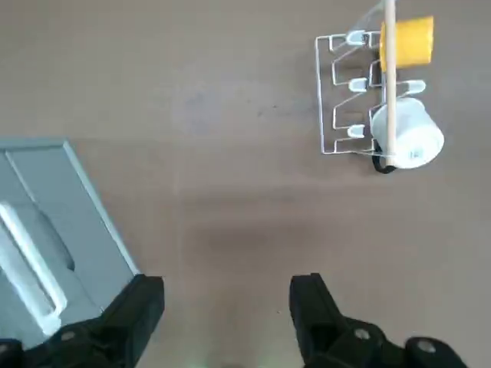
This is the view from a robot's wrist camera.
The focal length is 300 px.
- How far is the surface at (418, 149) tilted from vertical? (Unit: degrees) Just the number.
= 58
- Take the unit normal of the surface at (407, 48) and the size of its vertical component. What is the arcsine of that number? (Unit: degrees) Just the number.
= 70
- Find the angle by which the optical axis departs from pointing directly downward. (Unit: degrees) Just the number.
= 10
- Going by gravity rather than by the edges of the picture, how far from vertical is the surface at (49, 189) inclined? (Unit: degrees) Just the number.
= 1
